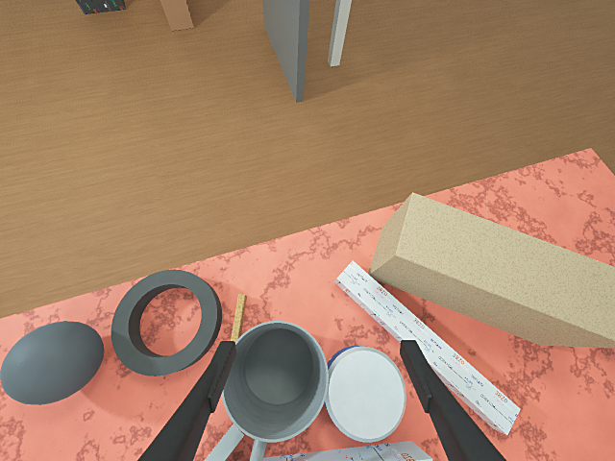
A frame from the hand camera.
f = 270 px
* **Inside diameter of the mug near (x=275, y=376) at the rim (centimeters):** 8.0
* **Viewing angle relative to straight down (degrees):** 22
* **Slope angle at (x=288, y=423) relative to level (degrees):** 89
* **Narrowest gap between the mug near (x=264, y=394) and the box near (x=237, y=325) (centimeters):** 1.2
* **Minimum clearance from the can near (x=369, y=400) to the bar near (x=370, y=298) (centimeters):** 2.8
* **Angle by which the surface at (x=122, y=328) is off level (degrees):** 0
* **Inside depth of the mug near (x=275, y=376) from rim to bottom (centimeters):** 9.4
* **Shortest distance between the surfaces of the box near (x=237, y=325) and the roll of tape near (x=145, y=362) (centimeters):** 1.7
